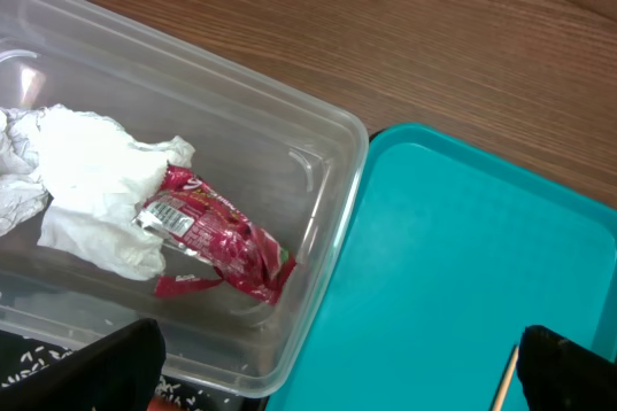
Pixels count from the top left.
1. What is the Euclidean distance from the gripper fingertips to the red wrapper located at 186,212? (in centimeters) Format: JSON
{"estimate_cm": 18.9}
